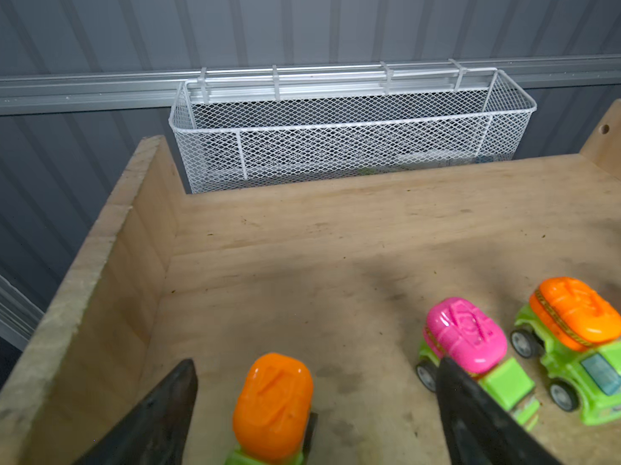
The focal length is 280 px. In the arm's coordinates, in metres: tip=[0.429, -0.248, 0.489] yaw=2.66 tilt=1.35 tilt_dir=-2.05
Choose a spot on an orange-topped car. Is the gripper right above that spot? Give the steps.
Orange-topped car: pixel (273, 401)
Where the gripper would land: (313, 424)
Error right in the picture ≈ -0.013 m
Error up in the picture ≈ -0.005 m, after correcting for the viewing angle (in raw pixels, the point is above the landing spot)
Picture right, in the arm's axes = (cos(yaw), sin(yaw)) = (cos(2.66), sin(2.66)) = (-0.886, 0.463)
Picture up, in the arm's axes = (-sin(yaw), cos(yaw)) = (-0.463, -0.886)
Move = error right × picture right + error up × picture up = -0.013 × (-0.886, 0.463) + (-0.005) × (-0.463, -0.886) = (0.014, -0.002) m
Goal = tip + move = (0.429, -0.248) + (0.014, -0.002) = (0.443, -0.250) m
Length of the move = √(0.014² + (-0.002)²) = 0.014 m
Lined up (within 0.02 m)? 0.014 < 0.02, so yes
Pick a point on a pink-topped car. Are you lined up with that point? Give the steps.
Pink-topped car: pixel (464, 335)
Where the gripper would land: (313, 424)
Error right in the picture ≈ 0.063 m
Error up in the picture ≈ 0.018 m
Picture right, in the arm's axes = (cos(yaw), sin(yaw)) = (cos(2.66), sin(2.66)) = (-0.886, 0.463)
Picture up, in the arm's axes = (-sin(yaw), cos(yaw)) = (-0.463, -0.886)
Move = error right × picture right + error up × picture up = 0.063 × (-0.886, 0.463) + 0.018 × (-0.463, -0.886) = (-0.064, 0.013) m
Goal = tip + move = (0.429, -0.248) + (-0.064, 0.013) = (0.365, -0.235) m
Length of the move = √((-0.064)² + 0.013²) = 0.065 m
Lined up (within 0.02 m)? 0.065 ≥ 0.02, so no
